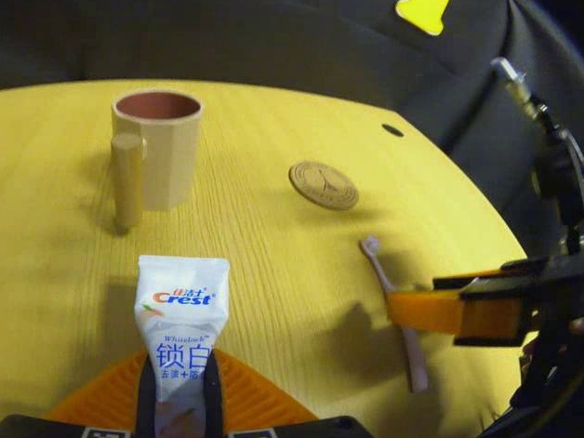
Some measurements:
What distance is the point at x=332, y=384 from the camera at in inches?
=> 7.2
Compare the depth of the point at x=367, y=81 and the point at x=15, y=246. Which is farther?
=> point at x=367, y=81
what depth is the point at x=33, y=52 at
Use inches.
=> 10.7
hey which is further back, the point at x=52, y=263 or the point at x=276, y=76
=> point at x=276, y=76
